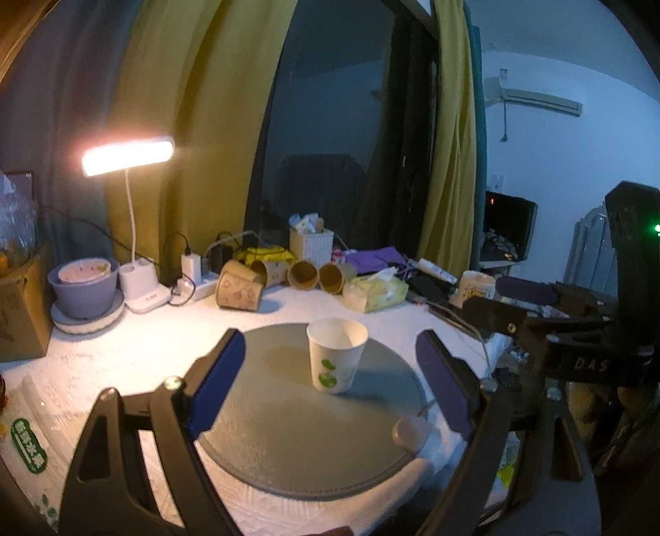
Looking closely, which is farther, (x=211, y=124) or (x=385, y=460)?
(x=211, y=124)

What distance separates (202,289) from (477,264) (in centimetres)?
122.6

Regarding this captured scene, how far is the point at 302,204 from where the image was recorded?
855 mm

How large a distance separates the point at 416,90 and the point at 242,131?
1049 mm

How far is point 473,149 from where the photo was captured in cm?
105.6

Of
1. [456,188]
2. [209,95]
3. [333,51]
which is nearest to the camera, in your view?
[209,95]

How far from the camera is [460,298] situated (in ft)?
1.850

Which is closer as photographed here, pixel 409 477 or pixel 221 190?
pixel 409 477

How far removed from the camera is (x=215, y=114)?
43.5 cm

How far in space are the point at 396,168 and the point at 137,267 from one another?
117.4 cm

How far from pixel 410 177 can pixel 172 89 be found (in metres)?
1.114

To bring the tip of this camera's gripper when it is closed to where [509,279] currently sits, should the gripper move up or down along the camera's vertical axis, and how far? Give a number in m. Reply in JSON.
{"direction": "up", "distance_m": 0.023}

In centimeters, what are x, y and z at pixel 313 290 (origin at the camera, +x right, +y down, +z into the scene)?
(-3.7, 5.6, 61.2)

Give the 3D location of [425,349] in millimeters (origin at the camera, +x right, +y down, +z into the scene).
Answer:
(44, 37, 105)

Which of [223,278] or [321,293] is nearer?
[223,278]

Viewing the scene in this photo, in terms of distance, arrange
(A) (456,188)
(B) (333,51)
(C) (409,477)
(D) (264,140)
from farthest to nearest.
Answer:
(A) (456,188) → (B) (333,51) → (D) (264,140) → (C) (409,477)

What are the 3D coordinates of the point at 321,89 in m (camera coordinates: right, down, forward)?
(-0.027, -0.642, 0.750)

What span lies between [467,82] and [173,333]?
166.0cm

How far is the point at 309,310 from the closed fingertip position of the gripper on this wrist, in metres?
0.387

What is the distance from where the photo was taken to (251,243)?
2.191 ft

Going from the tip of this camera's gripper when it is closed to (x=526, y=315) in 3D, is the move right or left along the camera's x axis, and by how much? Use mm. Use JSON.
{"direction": "right", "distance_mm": 110}

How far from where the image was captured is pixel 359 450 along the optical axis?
0.704ft

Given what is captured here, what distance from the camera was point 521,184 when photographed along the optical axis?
61.52 inches

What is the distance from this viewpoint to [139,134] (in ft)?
1.057

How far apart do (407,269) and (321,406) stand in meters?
0.525

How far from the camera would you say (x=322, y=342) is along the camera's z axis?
31.4 centimetres

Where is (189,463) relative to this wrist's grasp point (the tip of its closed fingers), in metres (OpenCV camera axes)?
(-0.034, 0.014, -0.090)
